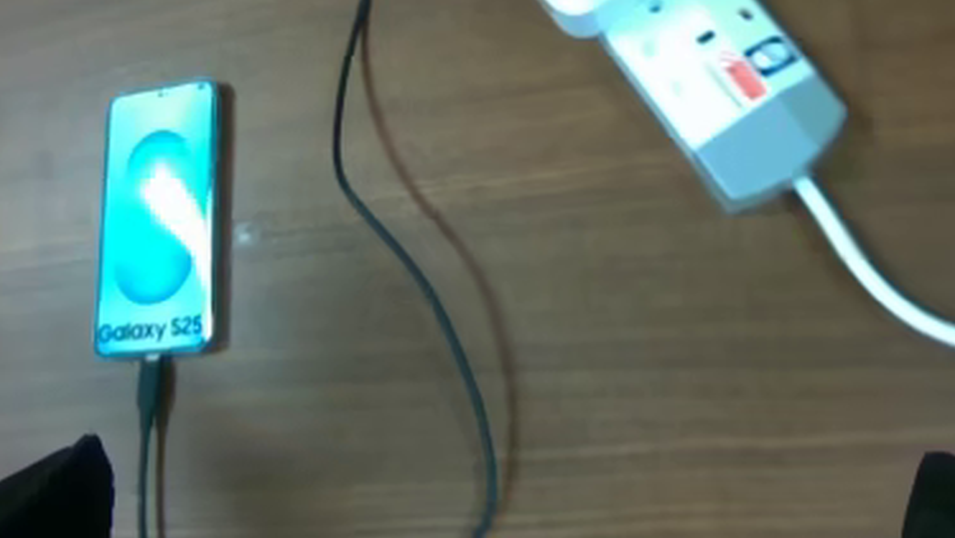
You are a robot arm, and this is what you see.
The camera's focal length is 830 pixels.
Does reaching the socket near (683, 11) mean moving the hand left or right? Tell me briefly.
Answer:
Measured against the claw, the socket near (683, 11) lies right.
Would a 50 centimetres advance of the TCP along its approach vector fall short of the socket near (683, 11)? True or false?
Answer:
False.
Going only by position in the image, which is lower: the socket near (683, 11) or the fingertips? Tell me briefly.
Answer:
In the image, the fingertips appear lower than the socket near (683, 11).
